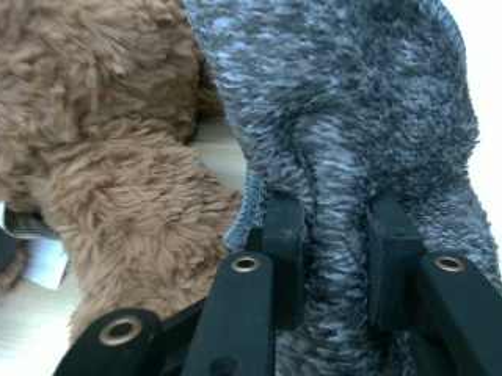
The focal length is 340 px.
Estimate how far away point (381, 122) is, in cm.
8.7
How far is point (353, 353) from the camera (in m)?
0.084
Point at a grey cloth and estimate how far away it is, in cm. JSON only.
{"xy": [341, 72], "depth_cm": 8.0}
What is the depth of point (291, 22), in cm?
7.6
